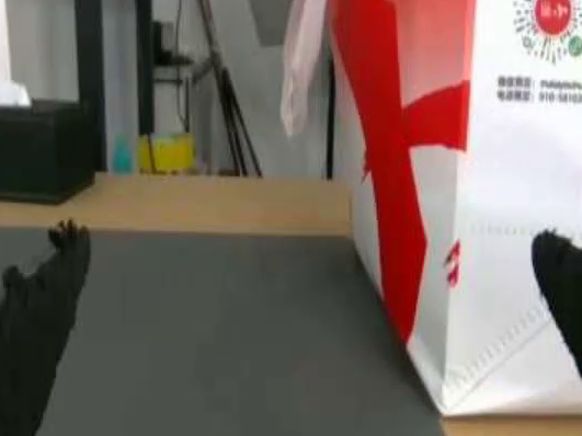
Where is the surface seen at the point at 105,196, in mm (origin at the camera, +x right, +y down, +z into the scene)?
(-262, -23, 749)

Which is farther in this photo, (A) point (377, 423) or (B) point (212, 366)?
(B) point (212, 366)

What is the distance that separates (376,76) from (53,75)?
2.696 feet

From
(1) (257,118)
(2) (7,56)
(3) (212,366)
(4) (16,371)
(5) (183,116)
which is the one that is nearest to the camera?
(4) (16,371)

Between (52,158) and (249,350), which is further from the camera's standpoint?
(52,158)

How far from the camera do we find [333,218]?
722mm

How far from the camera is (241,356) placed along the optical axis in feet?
1.361

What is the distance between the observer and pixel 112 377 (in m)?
0.378

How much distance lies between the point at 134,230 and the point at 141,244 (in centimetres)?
4.6

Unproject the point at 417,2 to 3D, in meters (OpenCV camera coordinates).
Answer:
(0.079, -0.102, 0.345)

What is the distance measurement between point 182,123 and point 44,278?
197.1 cm

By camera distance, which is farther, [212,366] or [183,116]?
[183,116]

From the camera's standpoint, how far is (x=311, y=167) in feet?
10.176

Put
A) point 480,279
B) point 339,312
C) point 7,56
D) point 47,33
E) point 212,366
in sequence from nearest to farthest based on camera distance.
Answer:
1. point 480,279
2. point 212,366
3. point 339,312
4. point 7,56
5. point 47,33

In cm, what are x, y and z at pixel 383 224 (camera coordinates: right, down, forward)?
(6.6, 0.3, 39.0)

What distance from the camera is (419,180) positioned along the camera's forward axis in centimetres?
35.4

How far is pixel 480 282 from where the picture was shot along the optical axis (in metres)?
0.343

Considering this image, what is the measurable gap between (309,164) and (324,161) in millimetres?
89

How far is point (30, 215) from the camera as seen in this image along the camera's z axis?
659 millimetres

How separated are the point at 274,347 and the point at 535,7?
10.01 inches

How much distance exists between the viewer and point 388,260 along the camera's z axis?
38.9 centimetres

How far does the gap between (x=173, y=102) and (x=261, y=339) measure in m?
1.654

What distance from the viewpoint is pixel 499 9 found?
12.73 inches
